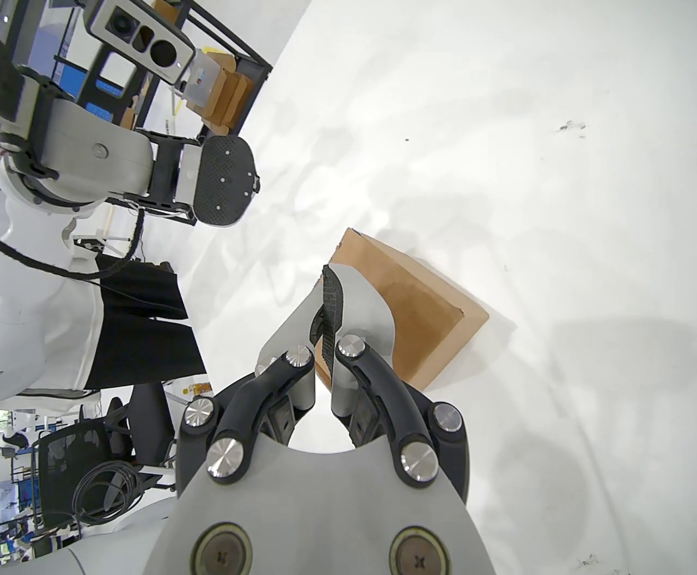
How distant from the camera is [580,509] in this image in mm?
128

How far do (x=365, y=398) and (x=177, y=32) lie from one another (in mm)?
254

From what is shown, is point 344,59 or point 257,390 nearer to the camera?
point 257,390

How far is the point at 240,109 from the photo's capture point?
3.768ft

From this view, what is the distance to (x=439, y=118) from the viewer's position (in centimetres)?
21.3

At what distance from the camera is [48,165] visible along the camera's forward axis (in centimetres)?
12.7

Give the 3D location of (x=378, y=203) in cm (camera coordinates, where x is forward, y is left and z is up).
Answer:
(24.2, -4.1, 6.8)

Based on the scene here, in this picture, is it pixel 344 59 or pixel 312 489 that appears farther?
pixel 344 59

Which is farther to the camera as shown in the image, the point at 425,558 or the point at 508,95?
the point at 508,95

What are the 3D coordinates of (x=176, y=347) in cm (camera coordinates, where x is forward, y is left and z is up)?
(72.1, 43.2, -19.6)

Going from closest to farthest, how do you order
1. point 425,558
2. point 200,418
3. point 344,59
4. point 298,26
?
point 425,558 < point 200,418 < point 344,59 < point 298,26

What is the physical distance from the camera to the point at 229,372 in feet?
1.178

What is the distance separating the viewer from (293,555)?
0.142ft

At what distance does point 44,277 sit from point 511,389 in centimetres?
79.1

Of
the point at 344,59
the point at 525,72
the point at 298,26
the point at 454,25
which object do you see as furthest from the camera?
the point at 298,26

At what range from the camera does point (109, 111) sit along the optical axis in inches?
7.80

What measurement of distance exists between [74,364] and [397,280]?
0.727 metres

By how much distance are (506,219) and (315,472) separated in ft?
0.622

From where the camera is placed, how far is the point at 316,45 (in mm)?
329

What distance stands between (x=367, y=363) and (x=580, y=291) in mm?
151

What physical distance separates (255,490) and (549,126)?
24.3 centimetres

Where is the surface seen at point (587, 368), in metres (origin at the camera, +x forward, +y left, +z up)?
(0.137, -0.147, -0.053)

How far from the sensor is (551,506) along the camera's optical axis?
13.7cm
